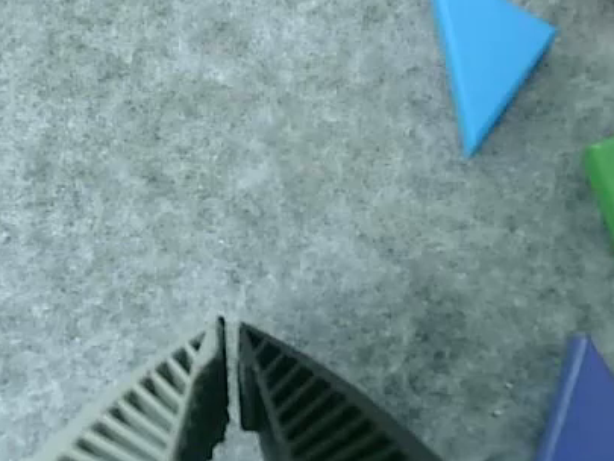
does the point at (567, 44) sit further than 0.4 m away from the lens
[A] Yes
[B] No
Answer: B
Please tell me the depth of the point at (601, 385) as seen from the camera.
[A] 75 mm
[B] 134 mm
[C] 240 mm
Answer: B
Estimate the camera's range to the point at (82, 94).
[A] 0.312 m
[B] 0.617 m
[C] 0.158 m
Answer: C
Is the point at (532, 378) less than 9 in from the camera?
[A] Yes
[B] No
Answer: A
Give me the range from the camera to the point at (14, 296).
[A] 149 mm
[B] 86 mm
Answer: A
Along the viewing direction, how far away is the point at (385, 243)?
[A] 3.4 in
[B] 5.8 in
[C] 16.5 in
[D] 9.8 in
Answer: B
